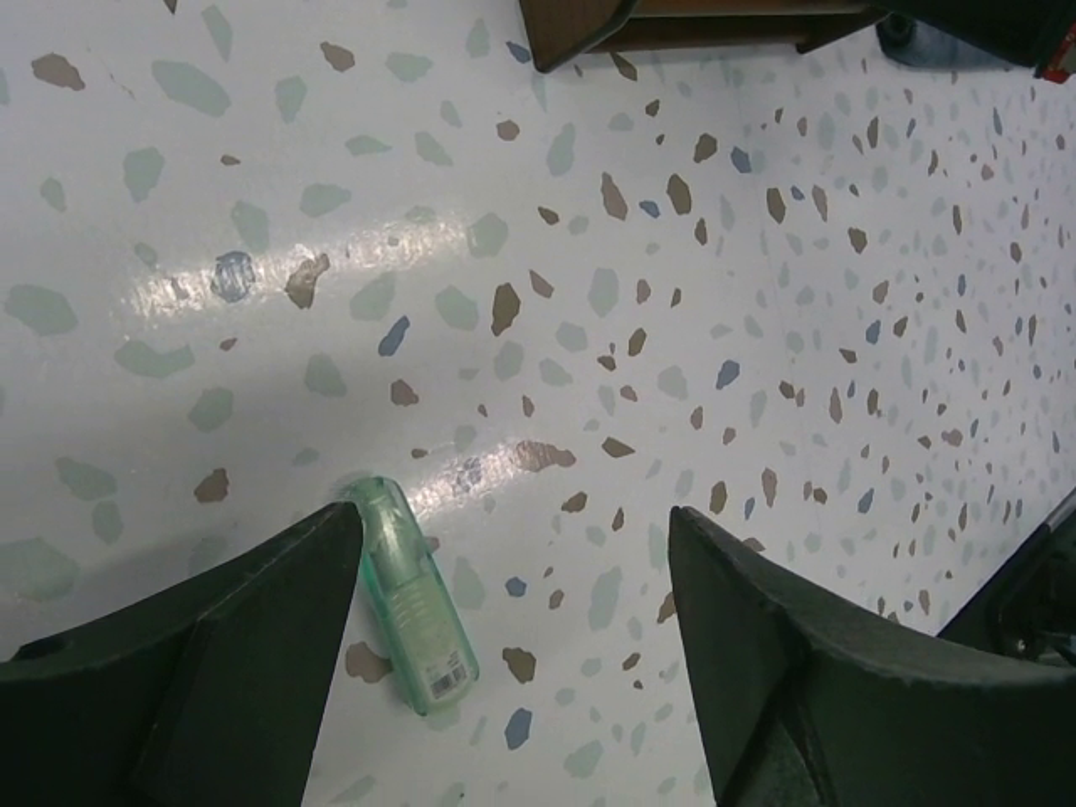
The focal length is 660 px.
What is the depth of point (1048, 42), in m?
0.234
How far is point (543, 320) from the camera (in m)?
0.263
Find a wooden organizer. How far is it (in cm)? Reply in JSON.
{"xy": [565, 29], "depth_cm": 23.7}
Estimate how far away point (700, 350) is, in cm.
31.3
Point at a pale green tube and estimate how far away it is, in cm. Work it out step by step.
Location: (434, 663)
Edges: (358, 480), (452, 704)
Apparent size = sqrt((452 - 358)^2 + (704 - 480)^2) = 243 px
True size ≈ 8.4 cm
Distance from the camera = focal length * true size / apparent size = 660 * 8.4 / 243 = 22.8 cm
